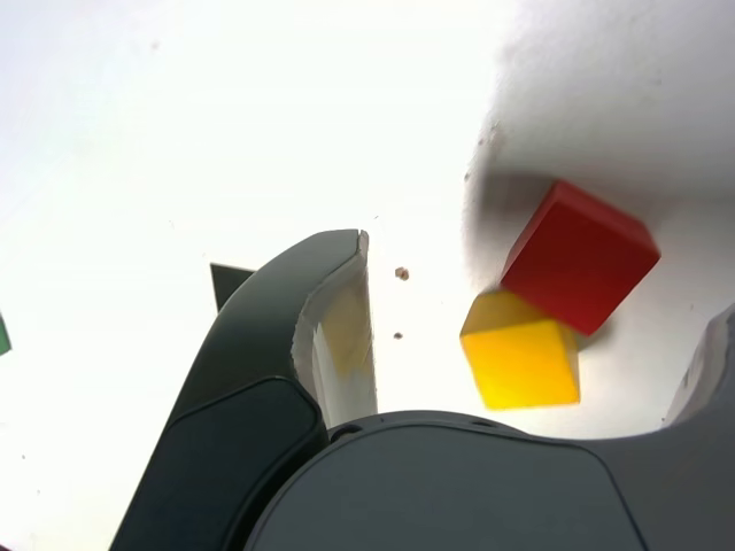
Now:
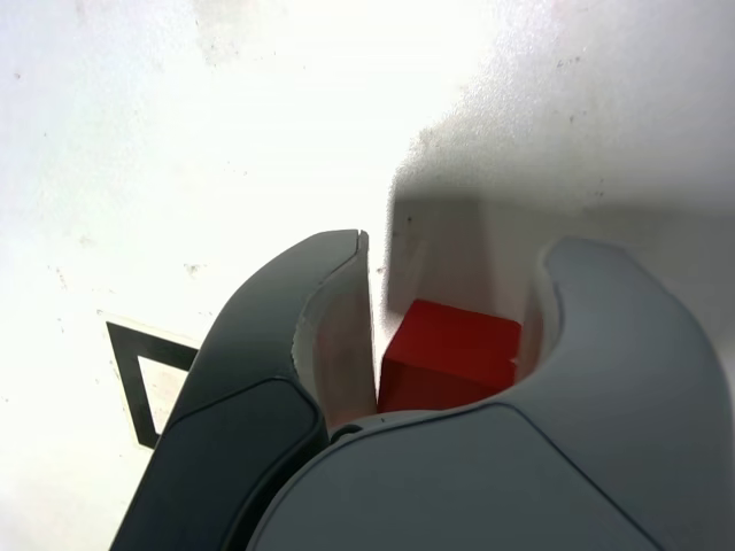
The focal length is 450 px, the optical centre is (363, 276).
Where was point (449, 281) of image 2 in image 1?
[528, 179]
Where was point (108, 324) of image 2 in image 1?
[212, 265]
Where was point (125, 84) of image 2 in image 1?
[250, 41]
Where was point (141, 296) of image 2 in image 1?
[246, 233]
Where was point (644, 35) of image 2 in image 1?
out of view
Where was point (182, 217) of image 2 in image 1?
[290, 153]
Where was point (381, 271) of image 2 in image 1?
[468, 178]
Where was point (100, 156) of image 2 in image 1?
[221, 107]
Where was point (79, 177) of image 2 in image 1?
[200, 129]
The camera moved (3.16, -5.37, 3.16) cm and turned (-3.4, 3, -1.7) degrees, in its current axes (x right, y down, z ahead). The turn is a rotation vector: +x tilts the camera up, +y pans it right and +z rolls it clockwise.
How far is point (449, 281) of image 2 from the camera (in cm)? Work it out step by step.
Match in image 1: (528, 179)
Lens distortion: small
Corrected for the turn = (528, 179) rotated by (3.4, -3, 1.7) degrees = (507, 157)
Shift in y = 157 - 281 = -124 px
Pixels from centre = 157 - 276 = -119 px
Depth = (focal length · move down - pixels from centre · move ahead) / shift = (450 · (-5.37) - (-119) · 3.16) / (-124) = (-2416.5 - (-376.04)) / (-124) = -2040.46 / (-124) = 16.5 cm
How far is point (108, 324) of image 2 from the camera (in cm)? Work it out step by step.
Match in image 1: (212, 265)
Lens distortion: small
Corrected for the turn = (212, 265) rotated by (3.4, -3, 1.7) degrees = (186, 233)
Shift in y = 233 - 324 = -91 px
Pixels from centre = 233 - 276 = -43 px
Depth = (focal length · move down - pixels from centre · move ahead) / shift = (450 · (-5.37) - (-43) · 3.16) / (-91) = (-2416.5 - (-135.88)) / (-91) = -2280.62 / (-91) = 25.1 cm
